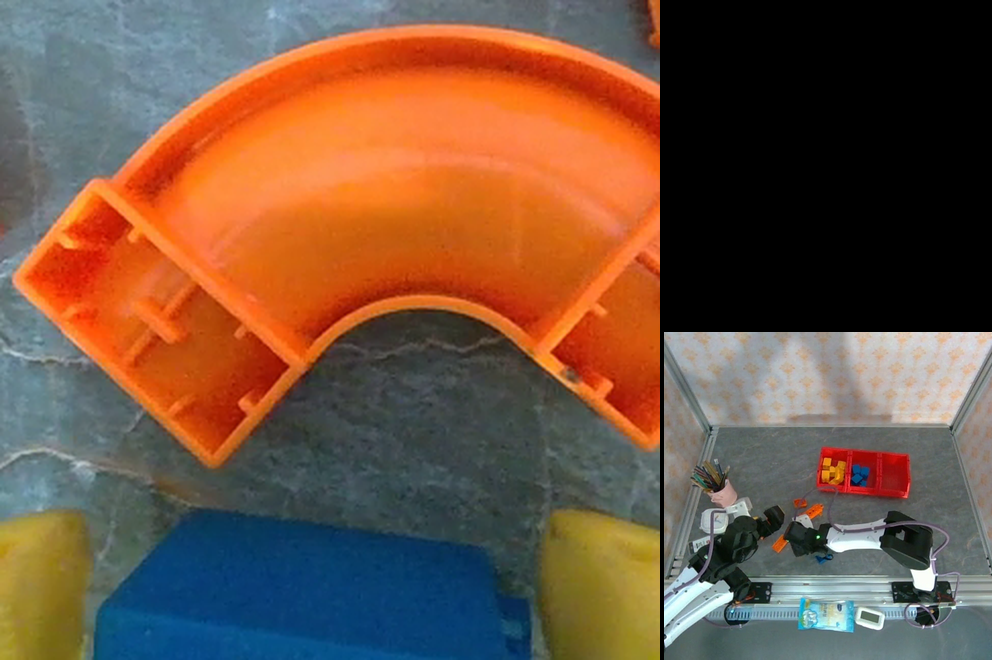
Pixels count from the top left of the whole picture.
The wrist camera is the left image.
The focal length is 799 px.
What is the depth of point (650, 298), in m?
0.08
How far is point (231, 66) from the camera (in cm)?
10.5
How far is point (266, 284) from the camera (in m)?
0.09
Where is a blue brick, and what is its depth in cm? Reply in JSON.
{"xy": [306, 612], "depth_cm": 7.7}
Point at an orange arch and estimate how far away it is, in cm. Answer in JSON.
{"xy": [438, 204], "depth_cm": 8.9}
